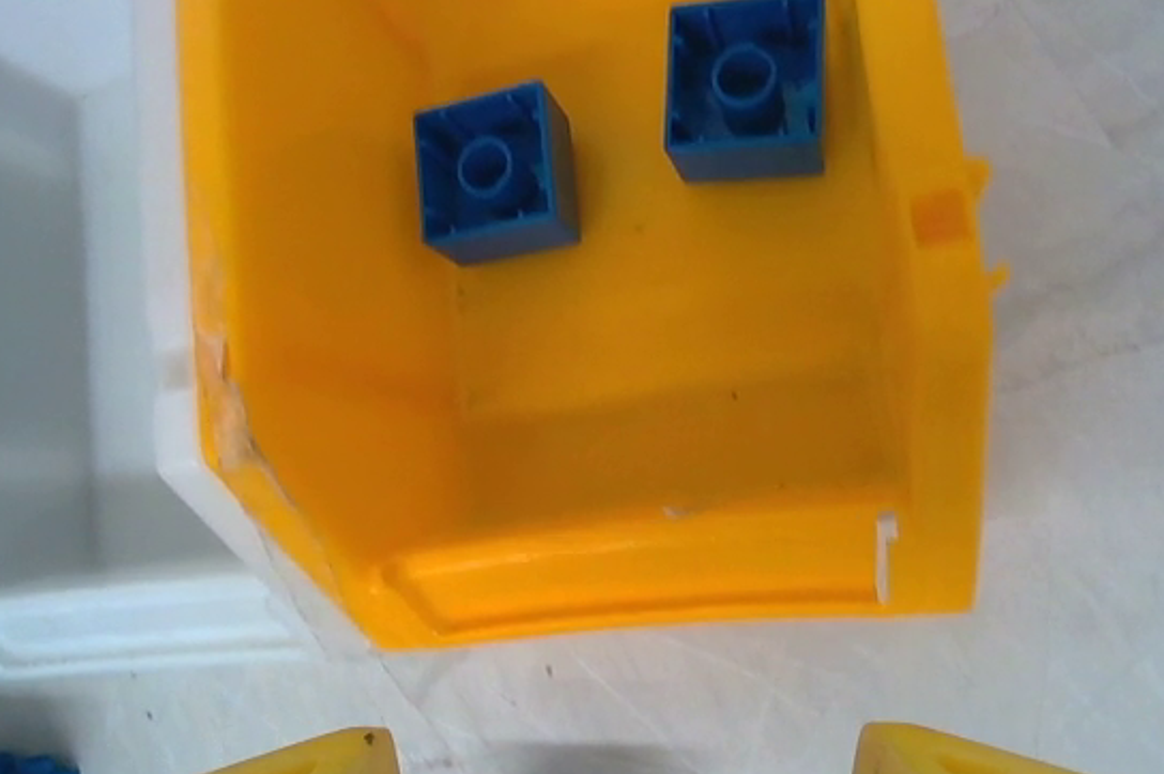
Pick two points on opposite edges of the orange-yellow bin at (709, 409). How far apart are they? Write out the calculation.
Physical size ≈ 12.2 cm
Edges: (195, 297), (980, 261)
Size in the image = sqrt((980 - 195)^2 + (297 - 261)^2) = 786 px
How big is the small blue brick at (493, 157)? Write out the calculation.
Physical size ≈ 3.5 cm
Edges: (487, 95), (503, 256)
Size in the image = sqrt((503 - 487)^2 + (256 - 95)^2) = 162 px
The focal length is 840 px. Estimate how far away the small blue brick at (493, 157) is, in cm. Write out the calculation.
Distance = focal length * physical size / size in the image = 840 * 3.5 / 162 = 18.1 cm
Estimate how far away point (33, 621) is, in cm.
19.8
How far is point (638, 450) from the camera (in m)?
0.197
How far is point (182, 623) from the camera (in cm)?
19.0
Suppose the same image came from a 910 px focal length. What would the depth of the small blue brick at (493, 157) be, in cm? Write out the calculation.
Distance = focal length * physical size / size in the image = 910 * 3.5 / 162 = 19.7 cm
